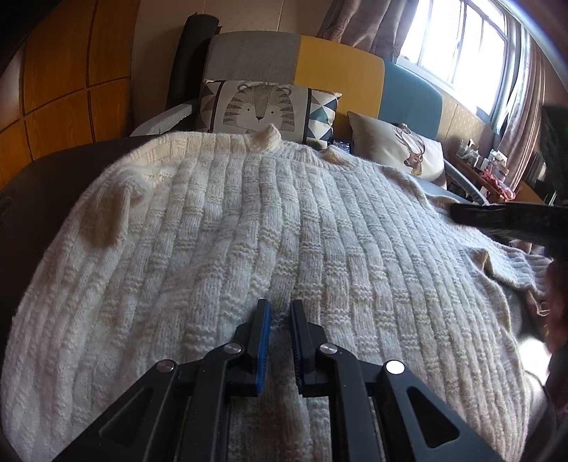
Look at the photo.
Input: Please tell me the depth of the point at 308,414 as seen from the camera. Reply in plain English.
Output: It's roughly 8.5 cm from the lens.
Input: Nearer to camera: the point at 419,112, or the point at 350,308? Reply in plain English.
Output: Looks like the point at 350,308.
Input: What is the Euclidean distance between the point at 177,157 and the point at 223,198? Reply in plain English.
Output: Roughly 10.8 cm.
